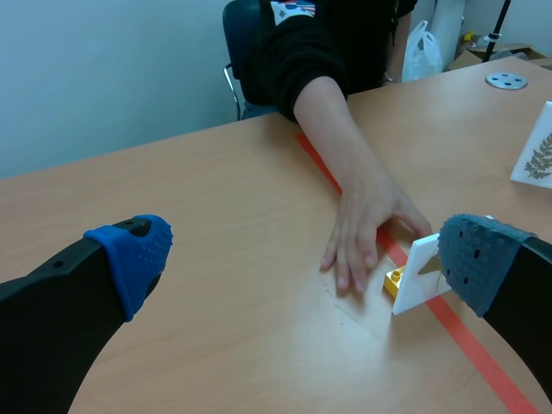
Which is at less depth: the spot at pixel column 234, row 82 or the spot at pixel column 44, row 228?
A: the spot at pixel column 234, row 82 B: the spot at pixel column 44, row 228
B
From the spot at pixel column 267, row 68, how far is the spot at pixel column 531, row 24?
A: 279 cm B: 80 cm C: 150 cm
A
Can you tell how far the spot at pixel column 332, row 161 is from the camera?
A: 69 cm B: 103 cm C: 46 cm
C
The spot at pixel column 44, row 228 and the spot at pixel column 332, row 161: distance?
A: 42 cm B: 26 cm
A
Camera distance of the spot at pixel column 239, row 196?
A: 51 cm B: 13 cm C: 26 cm D: 98 cm
A
